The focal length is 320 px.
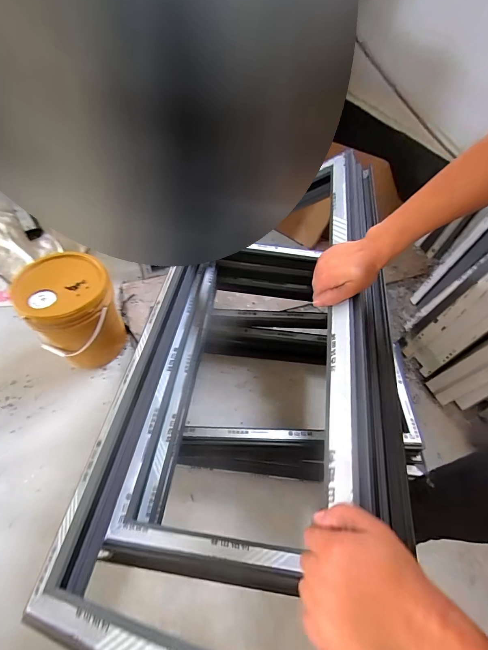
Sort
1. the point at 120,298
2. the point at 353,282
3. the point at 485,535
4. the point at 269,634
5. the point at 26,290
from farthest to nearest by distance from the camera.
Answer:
the point at 120,298 → the point at 26,290 → the point at 269,634 → the point at 485,535 → the point at 353,282

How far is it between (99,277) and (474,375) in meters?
1.32

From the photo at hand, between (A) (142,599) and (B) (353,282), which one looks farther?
(A) (142,599)

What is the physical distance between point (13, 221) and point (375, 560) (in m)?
2.12

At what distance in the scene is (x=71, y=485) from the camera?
1.07 metres

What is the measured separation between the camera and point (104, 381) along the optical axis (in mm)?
1251

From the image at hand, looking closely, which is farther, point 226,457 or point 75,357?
point 75,357

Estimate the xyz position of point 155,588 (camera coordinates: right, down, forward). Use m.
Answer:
(-0.250, 0.748, 0.916)

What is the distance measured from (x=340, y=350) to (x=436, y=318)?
101.2 centimetres

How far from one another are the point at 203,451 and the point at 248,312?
0.51 meters

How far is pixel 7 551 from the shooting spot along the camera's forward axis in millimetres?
986

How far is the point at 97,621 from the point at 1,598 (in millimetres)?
877

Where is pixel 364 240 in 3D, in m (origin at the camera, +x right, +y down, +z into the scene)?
(0.171, -0.120, 0.461)

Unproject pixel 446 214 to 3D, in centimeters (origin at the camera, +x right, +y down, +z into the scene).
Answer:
(25.1, -13.7, 40.5)

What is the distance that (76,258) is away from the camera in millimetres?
1143

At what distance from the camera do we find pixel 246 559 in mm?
573

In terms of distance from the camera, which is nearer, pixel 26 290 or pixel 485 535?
pixel 485 535

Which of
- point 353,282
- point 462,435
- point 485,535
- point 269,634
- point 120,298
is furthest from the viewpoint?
point 120,298

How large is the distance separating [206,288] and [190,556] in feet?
2.35

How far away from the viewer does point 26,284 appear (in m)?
1.05

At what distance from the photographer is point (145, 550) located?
1.925ft

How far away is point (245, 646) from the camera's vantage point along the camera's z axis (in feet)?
2.77

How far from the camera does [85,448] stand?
1.14 meters
